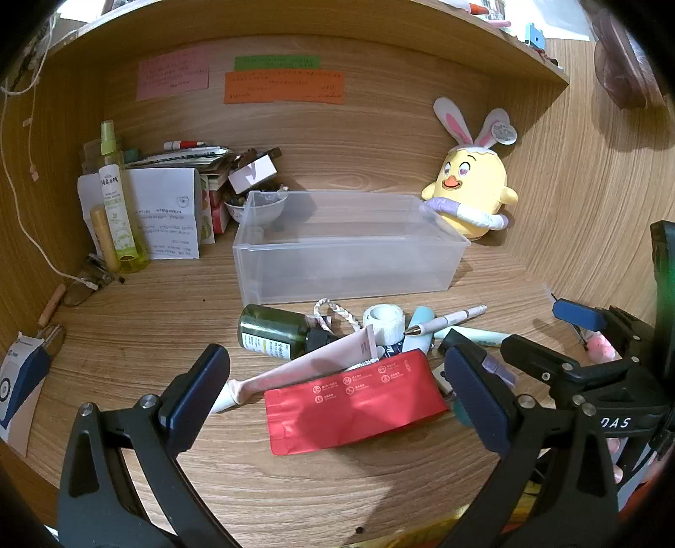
Query: Depth to the dark green bottle located at [270, 331], please.
Result: 19.9 cm.
Query: am i right that the yellow chick plush located at [472, 185] is further from camera than the red pouch located at [354, 404]
Answer yes or no.
Result: Yes.
Query: When you look at this photo, can you tell me which of the two, the white tape roll located at [384, 320] or the pink tube located at [304, 366], is positioned farther away from the camera that took it?
Result: The white tape roll.
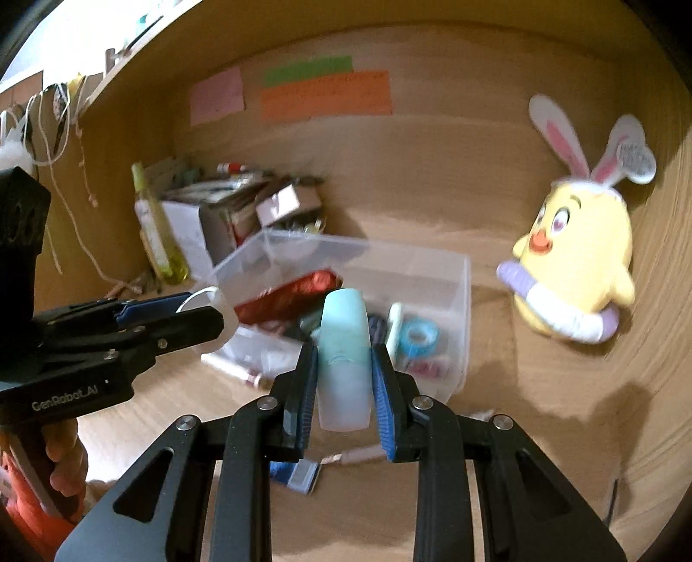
Query: Depth to the blue tape roll located at [418, 337], please.
Result: 25.7 cm.
Query: am i right that the pale green tube located at [345, 359] is further from camera than the surface at [390, 493]
Answer yes or no.
Result: No.
Query: When you look at this photo, can you tell me which of the two, the surface at [171, 174] or the surface at [265, 378], is positioned farther away from the camera that took it?
Result: The surface at [171, 174].
